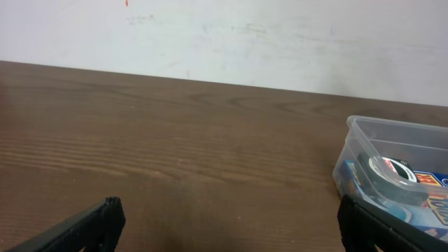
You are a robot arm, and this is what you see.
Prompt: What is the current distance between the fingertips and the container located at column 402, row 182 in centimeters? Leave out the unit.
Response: 21.8

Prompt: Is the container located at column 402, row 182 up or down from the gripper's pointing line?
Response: down

